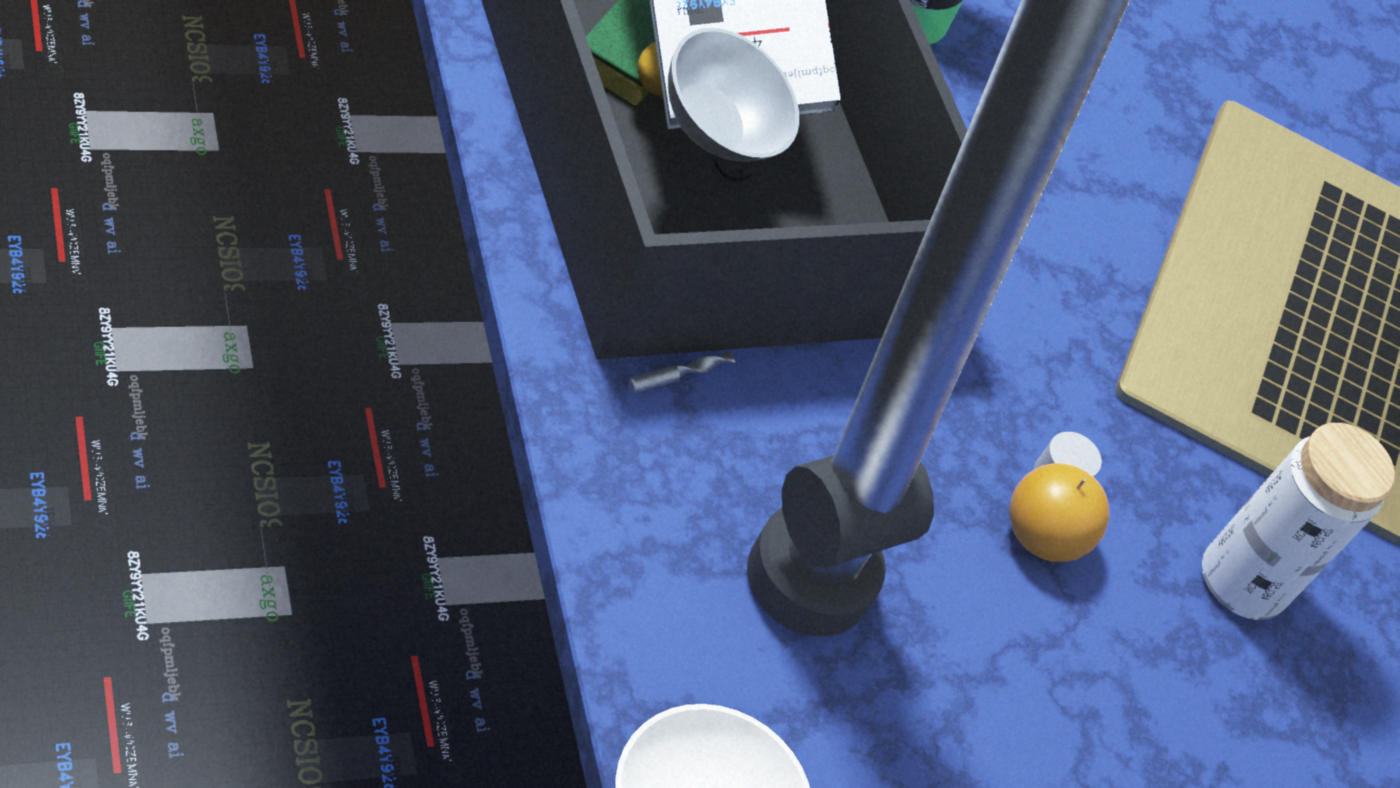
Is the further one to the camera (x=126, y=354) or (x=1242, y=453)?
(x=126, y=354)

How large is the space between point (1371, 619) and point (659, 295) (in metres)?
0.541

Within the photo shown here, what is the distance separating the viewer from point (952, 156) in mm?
1587

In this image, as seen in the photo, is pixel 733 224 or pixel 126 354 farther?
pixel 126 354

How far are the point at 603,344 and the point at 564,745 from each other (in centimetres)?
95.3

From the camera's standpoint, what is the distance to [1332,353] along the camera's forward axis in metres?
1.719

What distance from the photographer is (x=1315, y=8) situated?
197.1 cm

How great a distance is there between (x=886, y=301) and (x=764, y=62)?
7.14 inches

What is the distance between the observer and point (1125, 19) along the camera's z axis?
189.0 centimetres

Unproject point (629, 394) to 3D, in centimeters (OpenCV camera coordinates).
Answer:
(-4.6, 0.0, 152.4)

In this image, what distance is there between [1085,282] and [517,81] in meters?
0.436

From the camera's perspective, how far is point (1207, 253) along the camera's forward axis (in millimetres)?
1742

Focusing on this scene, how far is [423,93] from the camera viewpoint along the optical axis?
9.331 feet

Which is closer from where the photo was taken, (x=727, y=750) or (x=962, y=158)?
(x=962, y=158)

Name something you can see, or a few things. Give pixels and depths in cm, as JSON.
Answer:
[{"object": "bowl", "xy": [731, 96], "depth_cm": 158.9}]

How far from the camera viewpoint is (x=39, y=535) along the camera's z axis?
2.351 m

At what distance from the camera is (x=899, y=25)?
164.1cm

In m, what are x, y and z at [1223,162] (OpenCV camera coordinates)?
(0.404, -0.179, 1.806)
